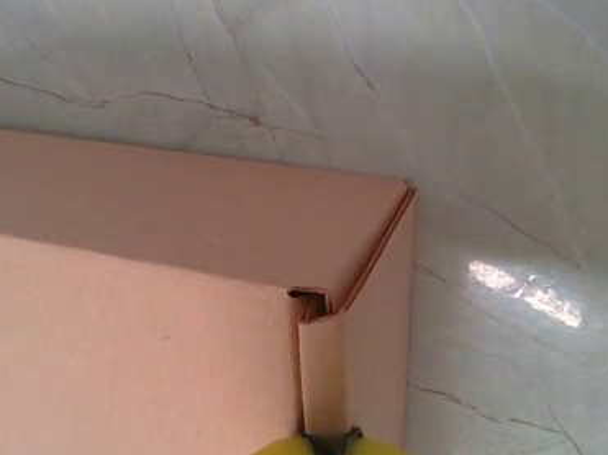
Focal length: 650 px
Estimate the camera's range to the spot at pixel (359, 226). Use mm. 100
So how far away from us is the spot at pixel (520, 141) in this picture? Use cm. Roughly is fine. 10
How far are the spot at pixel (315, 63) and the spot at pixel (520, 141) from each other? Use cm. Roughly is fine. 4
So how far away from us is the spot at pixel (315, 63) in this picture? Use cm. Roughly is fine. 11
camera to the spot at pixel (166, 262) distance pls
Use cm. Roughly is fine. 9
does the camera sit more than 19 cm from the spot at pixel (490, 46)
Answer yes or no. no
